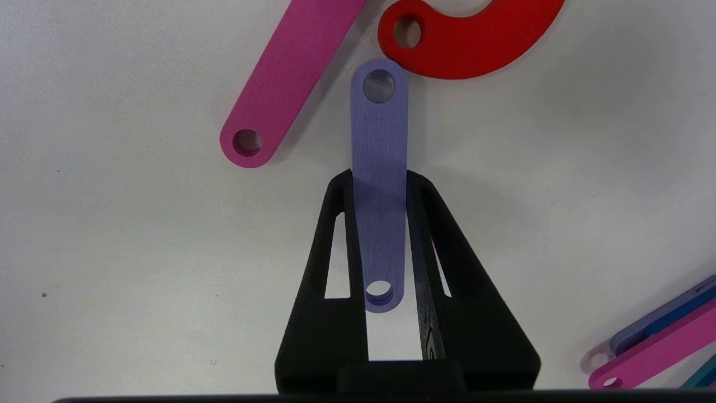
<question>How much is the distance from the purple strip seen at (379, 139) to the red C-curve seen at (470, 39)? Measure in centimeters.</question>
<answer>4.3 centimeters.</answer>
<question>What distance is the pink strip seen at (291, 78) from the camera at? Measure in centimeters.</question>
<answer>11.2 centimeters.</answer>
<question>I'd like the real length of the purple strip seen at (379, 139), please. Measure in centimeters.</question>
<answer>8.5 centimeters.</answer>
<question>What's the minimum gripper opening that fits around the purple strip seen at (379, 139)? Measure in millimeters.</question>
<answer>17 millimeters.</answer>
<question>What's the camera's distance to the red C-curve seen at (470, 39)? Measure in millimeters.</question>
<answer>113 millimeters.</answer>
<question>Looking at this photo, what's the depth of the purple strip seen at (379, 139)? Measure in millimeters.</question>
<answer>110 millimeters.</answer>
